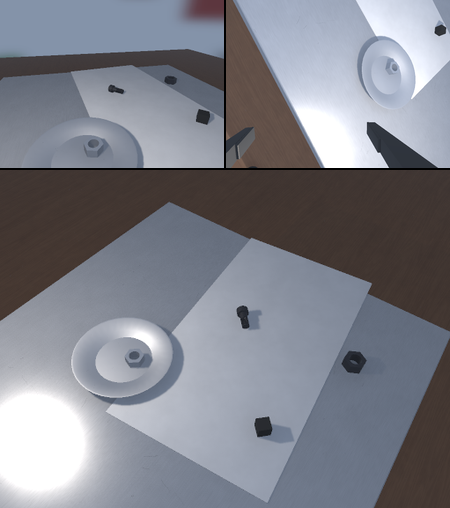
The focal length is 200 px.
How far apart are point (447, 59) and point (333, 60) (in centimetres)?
45.1

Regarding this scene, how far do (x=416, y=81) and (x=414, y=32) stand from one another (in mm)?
159

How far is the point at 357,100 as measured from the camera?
0.496m

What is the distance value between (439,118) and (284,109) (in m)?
0.950

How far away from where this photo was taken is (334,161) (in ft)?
1.451

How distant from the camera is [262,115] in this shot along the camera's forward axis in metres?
1.228

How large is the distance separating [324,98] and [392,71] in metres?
0.208

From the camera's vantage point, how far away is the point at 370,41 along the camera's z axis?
21.50 inches

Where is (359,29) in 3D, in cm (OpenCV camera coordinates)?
(5.8, -14.7, 53.3)

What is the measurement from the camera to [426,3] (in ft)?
2.269

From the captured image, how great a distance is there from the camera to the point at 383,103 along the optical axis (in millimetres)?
514

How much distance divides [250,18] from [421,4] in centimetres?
55.5

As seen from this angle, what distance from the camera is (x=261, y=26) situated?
40.4 cm

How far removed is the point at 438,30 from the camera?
67.8 centimetres

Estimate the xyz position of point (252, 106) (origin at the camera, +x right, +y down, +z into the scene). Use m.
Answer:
(-0.537, 0.142, 1.206)

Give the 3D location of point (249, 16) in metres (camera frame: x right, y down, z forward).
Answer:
(-0.183, -0.138, 0.395)

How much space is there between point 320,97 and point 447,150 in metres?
0.464

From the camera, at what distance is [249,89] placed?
121.1cm
